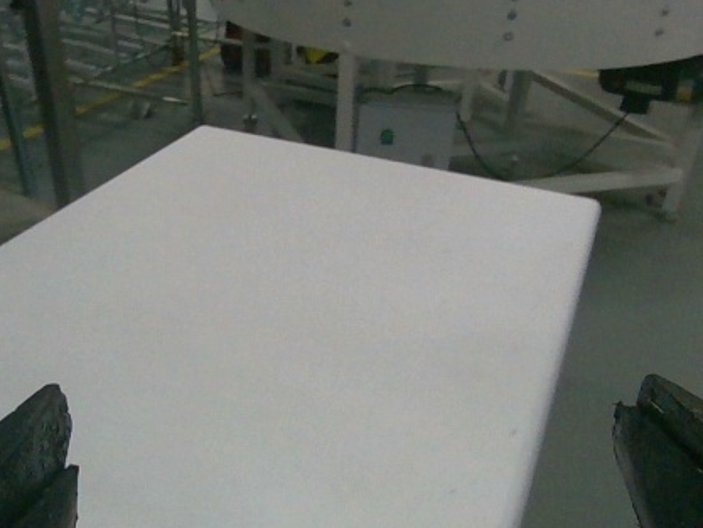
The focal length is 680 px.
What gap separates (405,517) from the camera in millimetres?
390

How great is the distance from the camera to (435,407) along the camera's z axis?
467mm

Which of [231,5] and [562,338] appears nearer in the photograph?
[562,338]

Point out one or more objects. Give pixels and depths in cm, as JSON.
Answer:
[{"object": "shelf", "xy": [36, 21], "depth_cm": 98.0}]

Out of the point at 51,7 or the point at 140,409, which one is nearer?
the point at 140,409

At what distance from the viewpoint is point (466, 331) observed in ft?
1.776

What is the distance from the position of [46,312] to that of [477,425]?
34.4 centimetres

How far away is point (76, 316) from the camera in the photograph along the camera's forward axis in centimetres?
53.6

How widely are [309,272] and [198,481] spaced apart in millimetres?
242

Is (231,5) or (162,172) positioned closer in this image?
(162,172)

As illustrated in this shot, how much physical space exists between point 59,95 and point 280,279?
0.675m

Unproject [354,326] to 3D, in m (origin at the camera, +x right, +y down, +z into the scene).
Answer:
(0.002, 0.049, 0.541)

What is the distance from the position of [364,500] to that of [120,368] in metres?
0.203

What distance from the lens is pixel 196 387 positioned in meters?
0.472

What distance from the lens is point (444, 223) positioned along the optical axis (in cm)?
68.5

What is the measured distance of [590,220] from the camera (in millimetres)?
710

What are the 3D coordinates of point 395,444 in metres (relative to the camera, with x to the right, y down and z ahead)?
(0.026, 0.113, 0.436)

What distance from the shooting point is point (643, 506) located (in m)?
0.106
